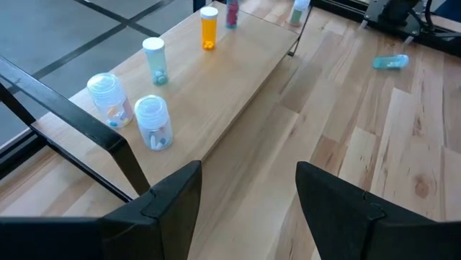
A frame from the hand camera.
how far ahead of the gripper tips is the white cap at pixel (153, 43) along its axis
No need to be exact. 21 cm
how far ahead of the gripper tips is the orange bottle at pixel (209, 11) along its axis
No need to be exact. 29 cm
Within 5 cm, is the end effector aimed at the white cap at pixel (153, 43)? no
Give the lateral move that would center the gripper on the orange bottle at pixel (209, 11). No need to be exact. left 5 cm
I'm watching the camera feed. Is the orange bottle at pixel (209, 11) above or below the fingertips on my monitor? above
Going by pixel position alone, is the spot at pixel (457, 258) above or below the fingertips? below
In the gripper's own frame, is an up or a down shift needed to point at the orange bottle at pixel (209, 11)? up
